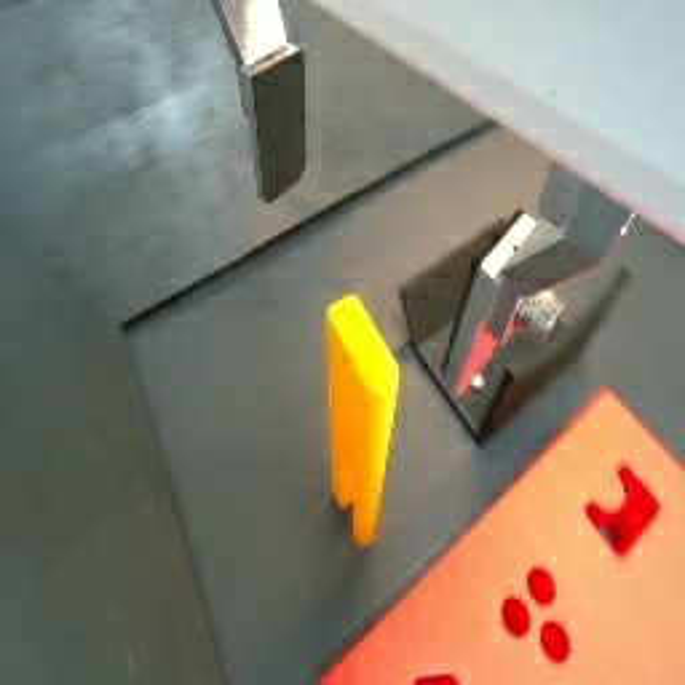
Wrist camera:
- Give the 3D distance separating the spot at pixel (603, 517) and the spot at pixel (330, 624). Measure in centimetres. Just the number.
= 17.1
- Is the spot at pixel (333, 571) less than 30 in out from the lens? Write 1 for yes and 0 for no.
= 1
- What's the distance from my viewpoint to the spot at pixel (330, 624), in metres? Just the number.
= 0.261
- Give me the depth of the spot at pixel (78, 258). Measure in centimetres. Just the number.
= 34.1
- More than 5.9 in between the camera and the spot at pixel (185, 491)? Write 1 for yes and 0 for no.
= 1
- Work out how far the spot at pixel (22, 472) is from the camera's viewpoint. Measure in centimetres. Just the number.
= 22.6
